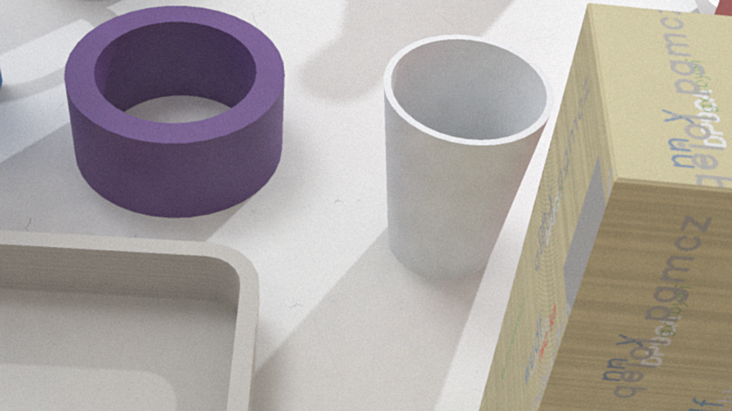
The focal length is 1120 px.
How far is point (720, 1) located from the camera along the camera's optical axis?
0.411 m

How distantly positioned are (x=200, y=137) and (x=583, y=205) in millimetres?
248

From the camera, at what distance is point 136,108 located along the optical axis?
582mm

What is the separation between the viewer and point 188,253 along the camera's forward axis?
0.473 metres

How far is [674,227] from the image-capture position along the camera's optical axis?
0.889 feet

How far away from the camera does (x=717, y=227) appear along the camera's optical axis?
0.270m

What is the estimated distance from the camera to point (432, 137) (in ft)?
1.459

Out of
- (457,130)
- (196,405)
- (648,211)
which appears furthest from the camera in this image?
(457,130)

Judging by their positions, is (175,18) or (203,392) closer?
(203,392)

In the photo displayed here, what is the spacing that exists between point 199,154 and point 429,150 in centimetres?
11.3

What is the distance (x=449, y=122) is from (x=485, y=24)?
160 millimetres

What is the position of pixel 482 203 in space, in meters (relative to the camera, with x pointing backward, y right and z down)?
(-0.474, 0.049, -0.001)

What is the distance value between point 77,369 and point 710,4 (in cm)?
40.6

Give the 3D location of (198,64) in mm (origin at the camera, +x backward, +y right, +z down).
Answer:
(-577, -86, -72)

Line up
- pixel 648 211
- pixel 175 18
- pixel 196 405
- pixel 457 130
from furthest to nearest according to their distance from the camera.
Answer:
pixel 175 18
pixel 457 130
pixel 196 405
pixel 648 211

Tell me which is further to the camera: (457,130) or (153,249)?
(457,130)

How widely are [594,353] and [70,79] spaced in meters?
0.309

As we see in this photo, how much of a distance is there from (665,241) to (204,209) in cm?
29.7

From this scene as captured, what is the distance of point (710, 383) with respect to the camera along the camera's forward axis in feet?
1.031

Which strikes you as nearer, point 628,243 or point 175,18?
point 628,243

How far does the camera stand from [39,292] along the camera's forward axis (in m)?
0.489

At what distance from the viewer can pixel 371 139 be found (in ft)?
1.904

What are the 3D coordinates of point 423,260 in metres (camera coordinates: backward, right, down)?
(-0.508, 0.026, 0.025)
